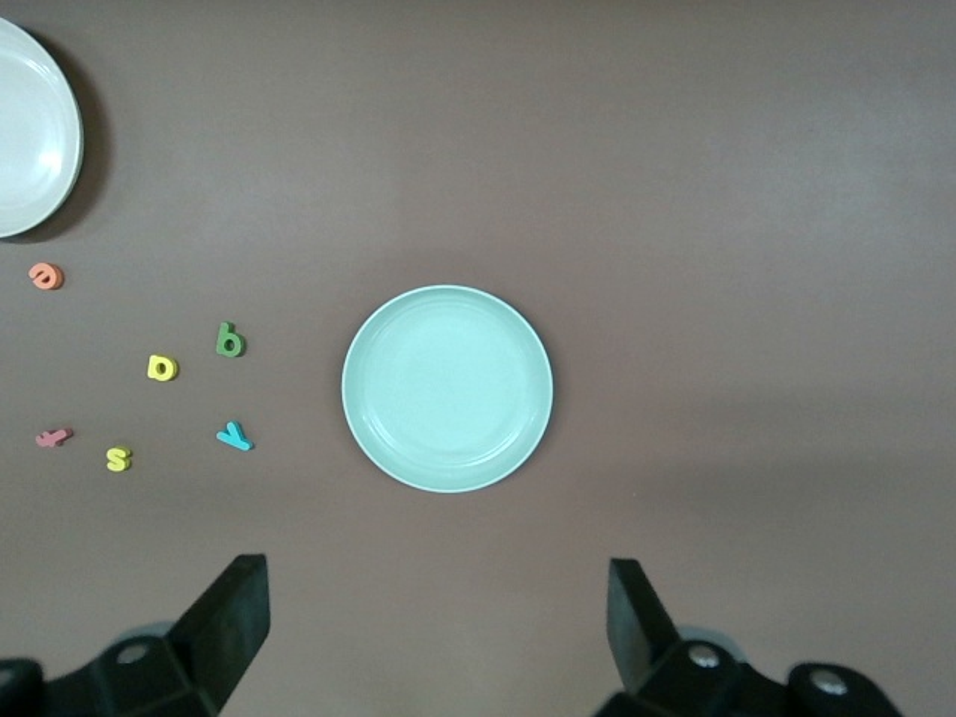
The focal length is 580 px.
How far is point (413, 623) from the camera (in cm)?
60.6
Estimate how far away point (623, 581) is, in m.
0.133
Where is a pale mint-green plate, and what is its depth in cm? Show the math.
Position in the image: (445, 377)
Opposite edges: (342, 389), (551, 389)
Apparent size = 551 - 342 = 209 px
Actual size ≈ 19.7 cm
Distance = focal length · actual size / apparent size = 580 · 19.7 / 209 = 54.7 cm
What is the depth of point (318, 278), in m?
0.558
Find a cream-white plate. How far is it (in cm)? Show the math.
Position in the image: (41, 127)
Opposite edges: (41, 47), (41, 221)
Apparent size = 221 - 47 = 174 px
Actual size ≈ 15.4 cm
Distance = focal length · actual size / apparent size = 580 · 15.4 / 174 = 51.3 cm
